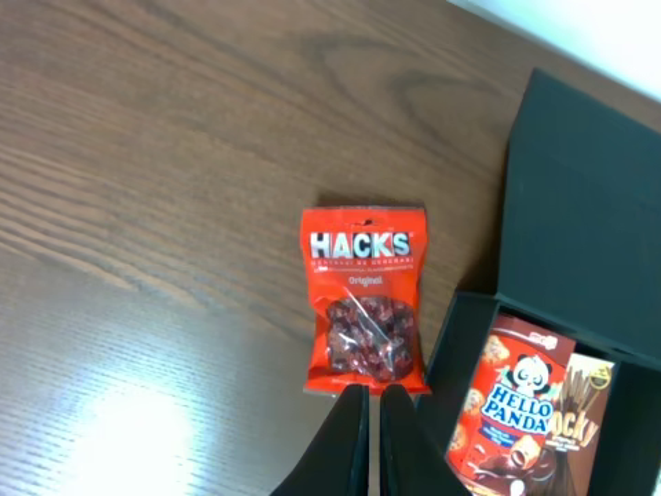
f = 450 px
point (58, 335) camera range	0.380 m
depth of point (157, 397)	0.386 m
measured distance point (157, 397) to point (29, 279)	0.139 m
